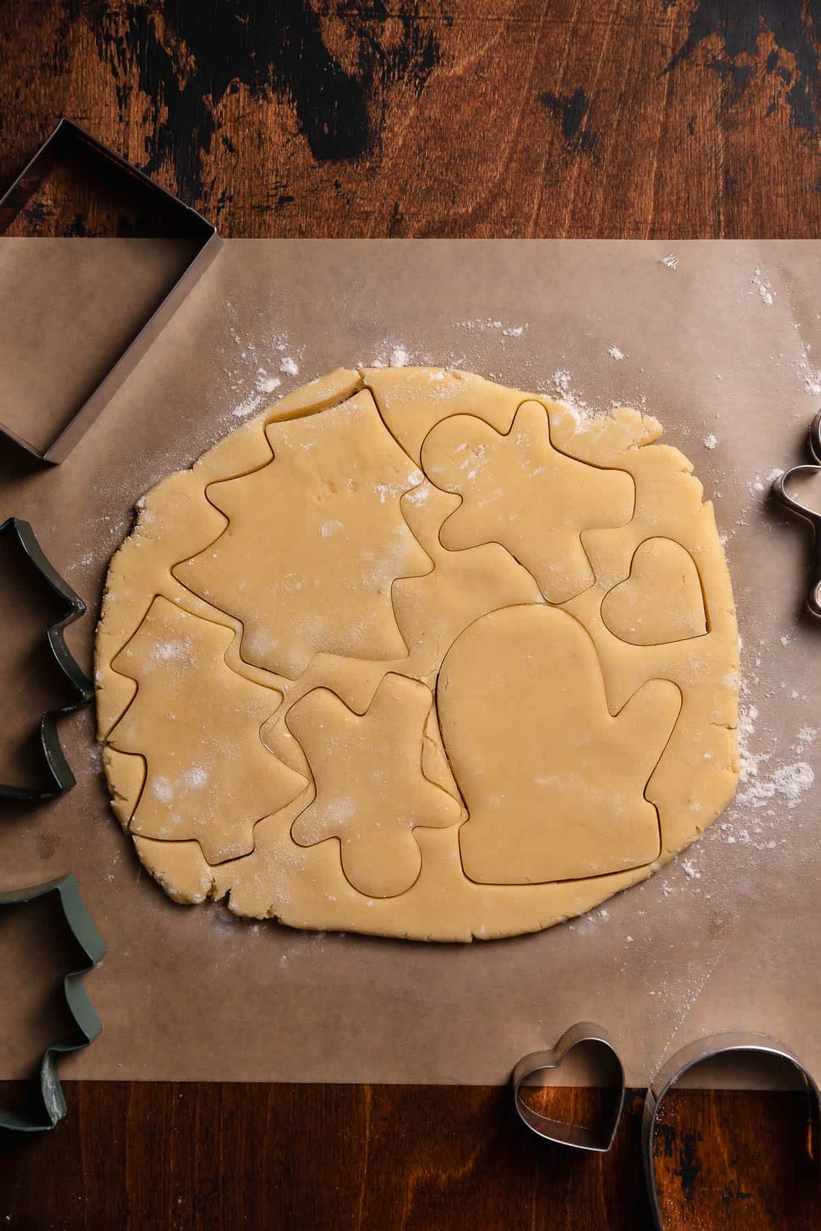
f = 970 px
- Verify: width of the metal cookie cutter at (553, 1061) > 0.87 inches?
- yes
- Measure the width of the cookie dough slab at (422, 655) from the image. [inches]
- 9.5 inches
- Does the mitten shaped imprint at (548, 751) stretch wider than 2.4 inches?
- yes
